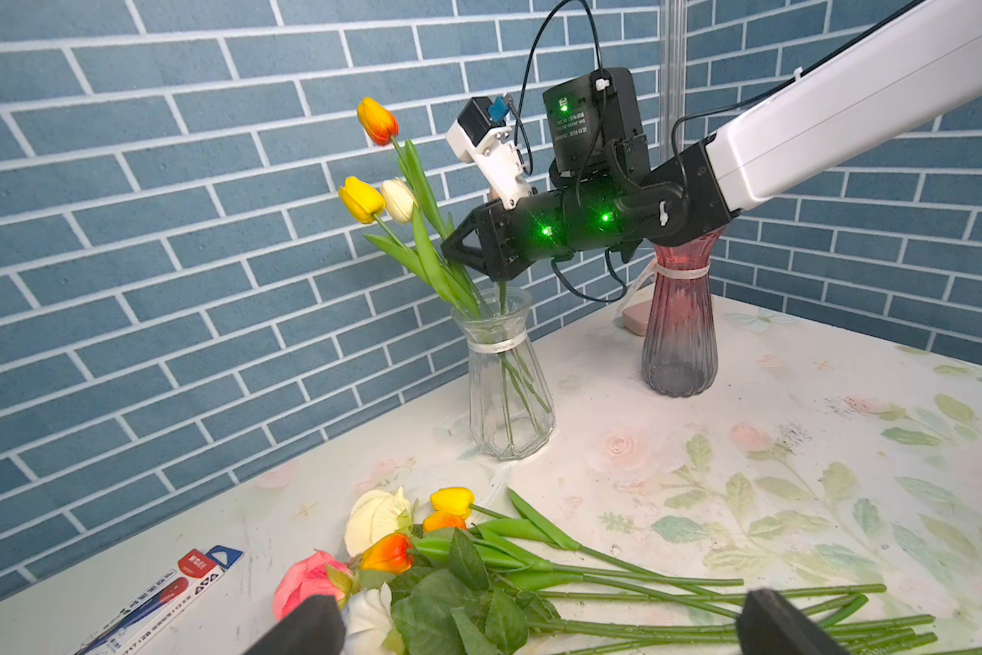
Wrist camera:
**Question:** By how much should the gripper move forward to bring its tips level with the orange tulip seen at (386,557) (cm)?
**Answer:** About 18.6 centimetres along the axis.

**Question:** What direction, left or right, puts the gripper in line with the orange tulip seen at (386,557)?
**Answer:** The answer is left.

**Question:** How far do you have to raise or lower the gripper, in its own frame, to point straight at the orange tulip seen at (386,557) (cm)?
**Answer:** Go 21.4 centimetres down.

